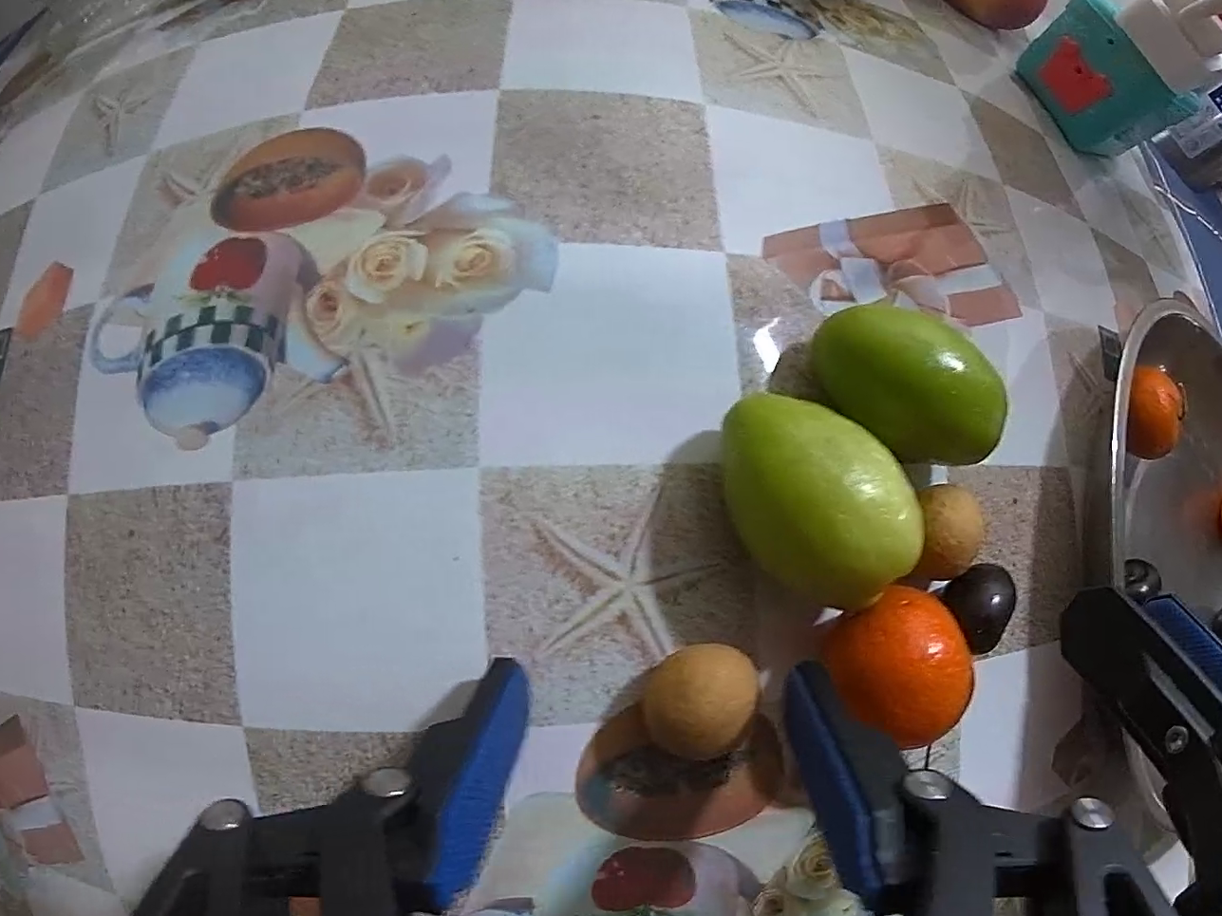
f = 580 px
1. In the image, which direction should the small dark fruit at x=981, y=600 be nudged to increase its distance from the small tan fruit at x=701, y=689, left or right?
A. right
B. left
A.
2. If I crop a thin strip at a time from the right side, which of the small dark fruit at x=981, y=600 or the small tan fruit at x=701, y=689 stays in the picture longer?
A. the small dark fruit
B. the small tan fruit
B.
